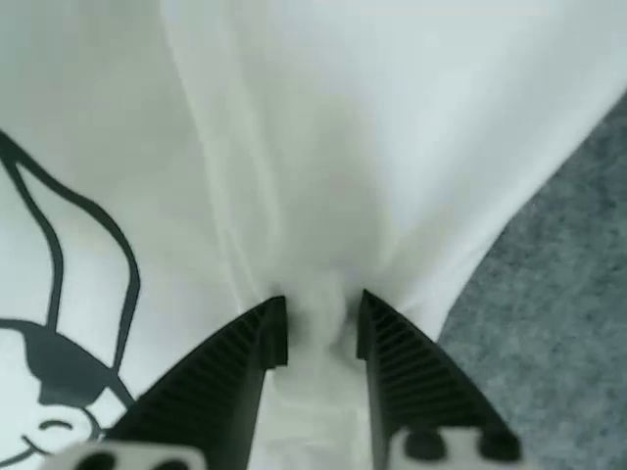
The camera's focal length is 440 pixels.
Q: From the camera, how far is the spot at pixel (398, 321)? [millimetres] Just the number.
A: 116
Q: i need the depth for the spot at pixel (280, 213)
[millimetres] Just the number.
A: 134
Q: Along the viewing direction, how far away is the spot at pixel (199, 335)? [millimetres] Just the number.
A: 171
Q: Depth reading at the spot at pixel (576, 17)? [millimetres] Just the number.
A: 108
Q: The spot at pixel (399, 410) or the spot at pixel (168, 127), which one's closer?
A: spot at pixel (399, 410)
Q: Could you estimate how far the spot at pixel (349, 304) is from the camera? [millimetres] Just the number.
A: 144
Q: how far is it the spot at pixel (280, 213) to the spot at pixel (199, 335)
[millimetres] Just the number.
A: 67
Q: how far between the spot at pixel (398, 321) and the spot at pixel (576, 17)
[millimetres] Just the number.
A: 86
